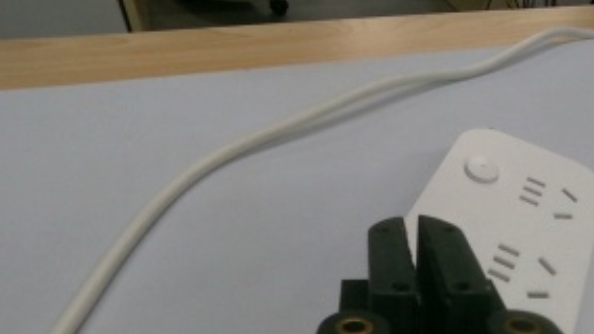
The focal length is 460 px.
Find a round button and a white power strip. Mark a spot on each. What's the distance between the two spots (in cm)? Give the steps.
Round button: at (482, 170), depth ≈ 18.8 cm
White power strip: at (513, 193), depth ≈ 18.4 cm
Difference in the image plane ≈ 1.5 cm
Depth difference = 18.8 − 18.4 = 0.4 cm
Distance = √(difference in the image plane² + depth difference²) = √(1.5² + 0.4²) = 1.6 cm
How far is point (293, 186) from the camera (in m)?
0.216
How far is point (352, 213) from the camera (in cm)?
20.9
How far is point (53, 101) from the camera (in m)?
0.237
